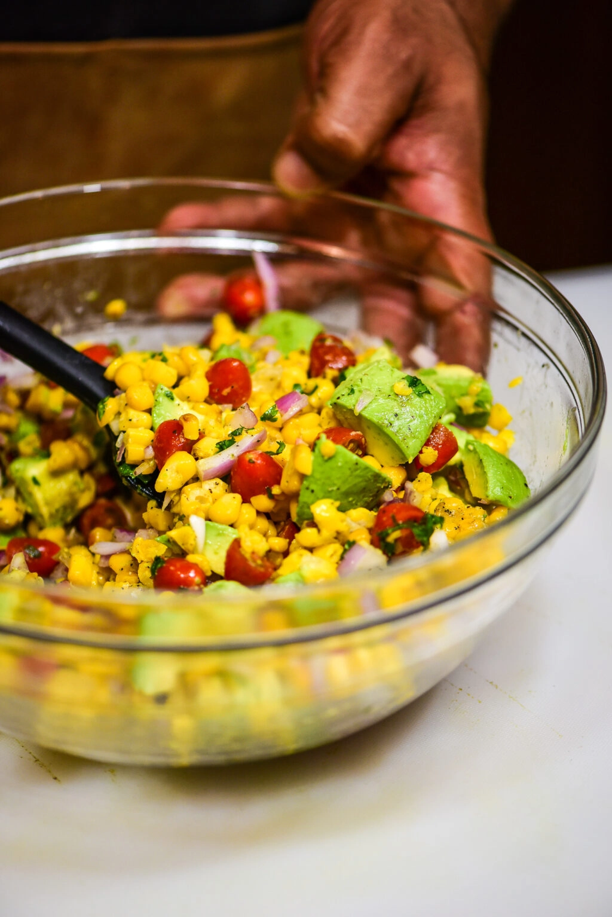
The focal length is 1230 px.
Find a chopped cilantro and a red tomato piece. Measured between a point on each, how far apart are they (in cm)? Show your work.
Chopped cilantro: at (416, 529), depth: about 40.2 cm
Red tomato piece: at (398, 519), depth: about 40.7 cm
Gap in the image plane: about 0.6 cm
Depth gap = 40.7 - 40.2 = 0.5 cm
Straight-line distance = sqrt(gap in the image plane^2 + depth gap^2) = sqrt(0.6^2 + 0.5^2) = 0.8 cm
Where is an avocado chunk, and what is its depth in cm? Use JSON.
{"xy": [388, 410], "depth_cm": 42.9}
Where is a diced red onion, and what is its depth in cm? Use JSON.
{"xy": [228, 457], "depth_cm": 43.0}
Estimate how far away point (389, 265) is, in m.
0.57
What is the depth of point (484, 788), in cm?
40.0
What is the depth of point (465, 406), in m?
0.49
